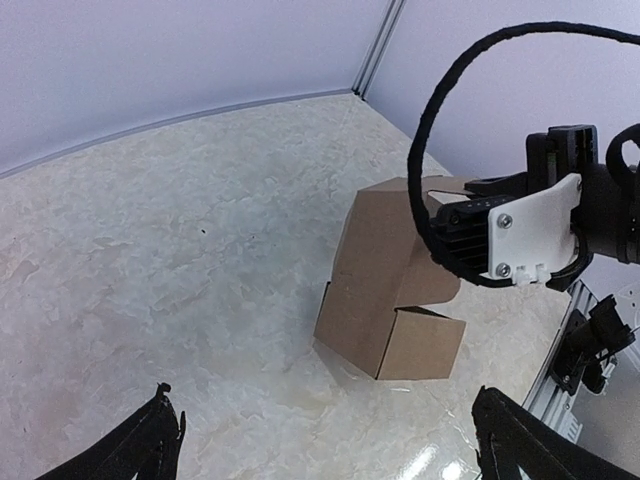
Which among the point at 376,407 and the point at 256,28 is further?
the point at 256,28

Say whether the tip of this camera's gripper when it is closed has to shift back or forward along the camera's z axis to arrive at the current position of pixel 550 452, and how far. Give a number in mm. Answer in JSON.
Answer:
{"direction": "back", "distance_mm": 39}

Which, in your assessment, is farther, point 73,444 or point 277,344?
point 277,344

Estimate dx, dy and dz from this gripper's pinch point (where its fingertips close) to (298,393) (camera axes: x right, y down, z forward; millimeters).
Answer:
(-25, 109, 253)

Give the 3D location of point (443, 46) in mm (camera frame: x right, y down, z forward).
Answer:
(280, -444, 691)

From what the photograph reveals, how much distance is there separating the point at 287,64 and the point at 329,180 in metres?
0.30

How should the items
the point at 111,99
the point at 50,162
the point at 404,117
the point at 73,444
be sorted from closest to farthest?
the point at 73,444 < the point at 50,162 < the point at 111,99 < the point at 404,117

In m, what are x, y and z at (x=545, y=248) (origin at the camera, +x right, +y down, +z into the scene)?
(0.114, 0.004, 0.154)

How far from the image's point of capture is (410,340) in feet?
0.91

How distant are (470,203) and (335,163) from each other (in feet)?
1.55

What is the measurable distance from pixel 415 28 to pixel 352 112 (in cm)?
27.0

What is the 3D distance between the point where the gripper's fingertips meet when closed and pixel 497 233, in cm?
11.1

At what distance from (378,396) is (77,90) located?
1.970 feet

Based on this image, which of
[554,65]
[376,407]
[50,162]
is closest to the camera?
[376,407]

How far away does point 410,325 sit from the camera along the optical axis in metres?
0.28

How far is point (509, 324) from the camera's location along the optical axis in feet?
1.64

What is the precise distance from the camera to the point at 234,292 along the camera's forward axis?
0.40 metres

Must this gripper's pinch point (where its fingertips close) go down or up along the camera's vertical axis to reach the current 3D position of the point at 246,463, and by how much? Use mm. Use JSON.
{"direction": "down", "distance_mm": 160}

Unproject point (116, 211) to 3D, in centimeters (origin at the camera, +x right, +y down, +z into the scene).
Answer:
(-27.3, -3.9, 41.6)

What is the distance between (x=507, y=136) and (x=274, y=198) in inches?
20.44

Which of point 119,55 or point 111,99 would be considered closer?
point 119,55

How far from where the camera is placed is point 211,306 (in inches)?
14.97

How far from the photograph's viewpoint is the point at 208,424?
298 millimetres

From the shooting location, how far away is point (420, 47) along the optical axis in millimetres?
736

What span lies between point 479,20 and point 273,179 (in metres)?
0.56

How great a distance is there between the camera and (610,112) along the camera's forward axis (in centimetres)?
47.6

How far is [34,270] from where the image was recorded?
12.82 inches
